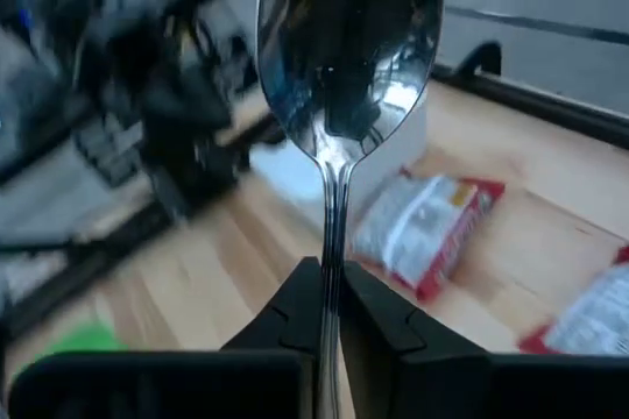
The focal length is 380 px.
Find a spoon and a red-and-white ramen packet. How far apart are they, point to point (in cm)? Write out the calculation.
Spoon: at (346, 50), depth ≈ 8.2 cm
Red-and-white ramen packet: at (418, 221), depth ≈ 36.9 cm
Gap in the image plane ≈ 11.8 cm
Depth gap = 36.9 - 8.2 = 28.7 cm
Straight-line distance = √(gap in the image plane² + depth gap²) = √(11.8² + 28.7²) = 31.0 cm
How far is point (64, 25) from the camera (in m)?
0.32
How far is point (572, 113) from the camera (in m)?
0.42
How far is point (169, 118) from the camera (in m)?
0.31
